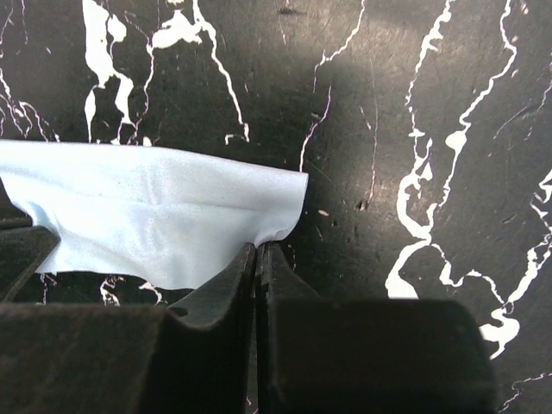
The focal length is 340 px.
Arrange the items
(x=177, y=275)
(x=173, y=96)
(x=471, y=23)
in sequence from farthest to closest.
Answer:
(x=177, y=275), (x=173, y=96), (x=471, y=23)

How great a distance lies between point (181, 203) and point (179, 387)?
0.392 ft

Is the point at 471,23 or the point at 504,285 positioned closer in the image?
the point at 471,23

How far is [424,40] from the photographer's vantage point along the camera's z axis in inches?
4.58

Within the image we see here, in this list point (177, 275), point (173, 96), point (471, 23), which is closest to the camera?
point (471, 23)

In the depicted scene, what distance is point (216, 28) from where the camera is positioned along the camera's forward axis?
123mm

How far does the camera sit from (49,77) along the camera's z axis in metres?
0.14

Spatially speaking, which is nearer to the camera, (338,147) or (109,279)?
(338,147)

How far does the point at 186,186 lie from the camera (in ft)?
0.47

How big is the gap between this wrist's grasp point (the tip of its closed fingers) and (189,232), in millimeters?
32

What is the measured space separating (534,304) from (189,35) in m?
0.18

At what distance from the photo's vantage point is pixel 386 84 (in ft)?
0.40

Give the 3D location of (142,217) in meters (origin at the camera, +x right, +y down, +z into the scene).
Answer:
(-0.060, 0.003, 0.152)

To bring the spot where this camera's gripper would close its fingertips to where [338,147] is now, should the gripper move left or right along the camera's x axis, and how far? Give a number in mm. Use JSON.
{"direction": "right", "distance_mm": 32}

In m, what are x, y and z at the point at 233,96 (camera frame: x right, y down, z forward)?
(-0.017, -0.044, 0.131)

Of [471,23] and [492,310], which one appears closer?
[471,23]

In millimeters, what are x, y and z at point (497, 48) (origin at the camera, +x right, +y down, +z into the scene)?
(75, -55, 115)

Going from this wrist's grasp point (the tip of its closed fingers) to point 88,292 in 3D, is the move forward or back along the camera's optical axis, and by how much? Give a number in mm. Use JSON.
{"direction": "forward", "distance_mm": 25}

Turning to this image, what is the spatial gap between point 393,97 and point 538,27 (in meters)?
0.05

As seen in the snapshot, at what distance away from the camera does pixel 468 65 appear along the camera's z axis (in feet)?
0.39

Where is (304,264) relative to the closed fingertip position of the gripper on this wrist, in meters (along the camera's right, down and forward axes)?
(0.020, 0.008, 0.003)

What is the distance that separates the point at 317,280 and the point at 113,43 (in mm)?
129

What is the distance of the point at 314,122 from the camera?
131 mm

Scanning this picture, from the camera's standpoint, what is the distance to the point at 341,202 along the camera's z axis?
14.0 centimetres

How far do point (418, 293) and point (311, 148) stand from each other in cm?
8.1

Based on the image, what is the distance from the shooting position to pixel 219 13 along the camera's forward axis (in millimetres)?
121

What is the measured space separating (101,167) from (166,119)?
36 millimetres
